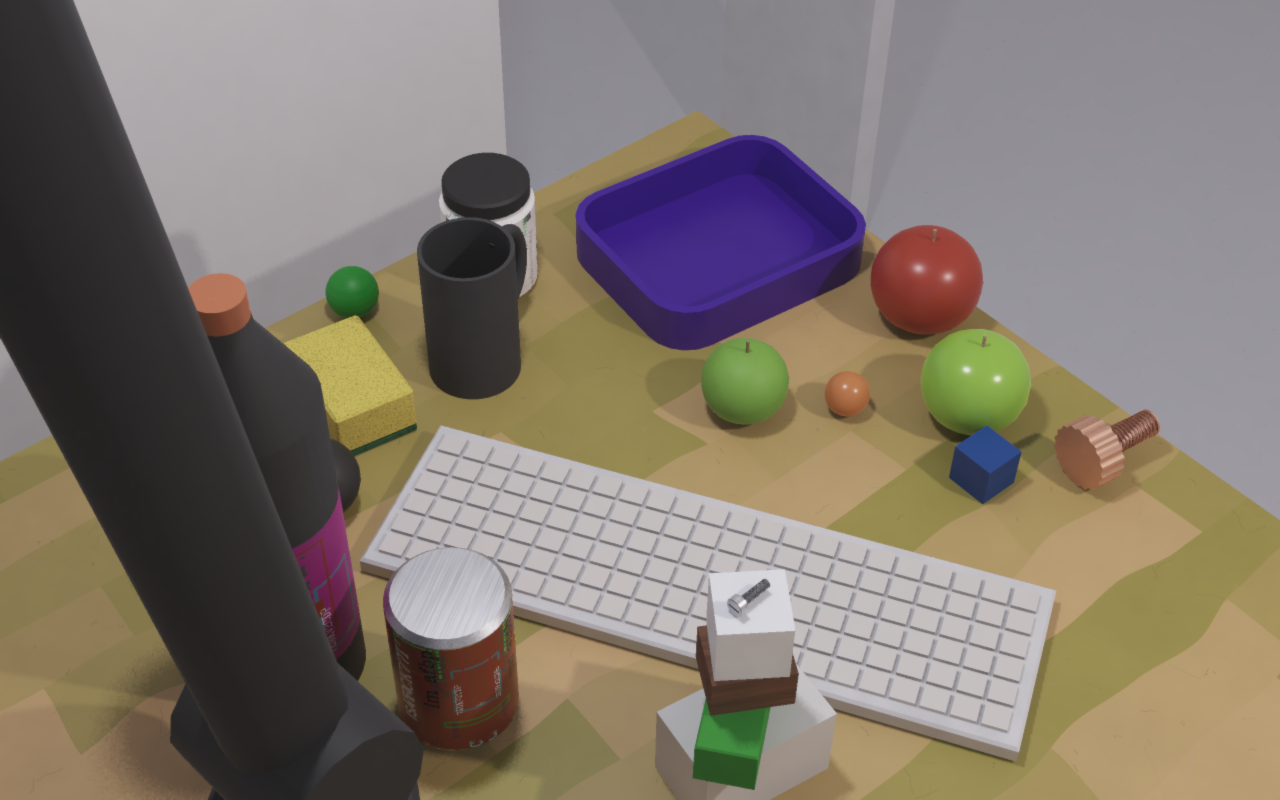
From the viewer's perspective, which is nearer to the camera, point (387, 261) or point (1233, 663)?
point (1233, 663)

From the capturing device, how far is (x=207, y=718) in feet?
2.848

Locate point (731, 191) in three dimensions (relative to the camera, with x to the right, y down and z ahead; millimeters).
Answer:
(75, -170, 1430)

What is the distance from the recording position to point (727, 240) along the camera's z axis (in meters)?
1.386

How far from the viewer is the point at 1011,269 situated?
8.932 ft

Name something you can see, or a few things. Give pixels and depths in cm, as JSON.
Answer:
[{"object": "sponge", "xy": [358, 385], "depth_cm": 121.5}, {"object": "can", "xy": [452, 647], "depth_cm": 98.0}]

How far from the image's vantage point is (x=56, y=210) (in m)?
0.592

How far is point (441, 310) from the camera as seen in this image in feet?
3.963

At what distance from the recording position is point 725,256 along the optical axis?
54.05 inches

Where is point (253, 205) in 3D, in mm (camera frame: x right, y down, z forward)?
(-366, -184, 1656)

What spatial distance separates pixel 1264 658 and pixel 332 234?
1003mm

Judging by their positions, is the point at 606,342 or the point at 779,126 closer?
the point at 606,342

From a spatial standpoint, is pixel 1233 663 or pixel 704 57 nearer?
pixel 1233 663

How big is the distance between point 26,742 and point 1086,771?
63.9 centimetres

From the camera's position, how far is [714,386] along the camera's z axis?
1219mm

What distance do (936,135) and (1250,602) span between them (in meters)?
1.910

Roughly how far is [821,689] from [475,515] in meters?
0.259

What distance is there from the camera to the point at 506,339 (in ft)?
4.064
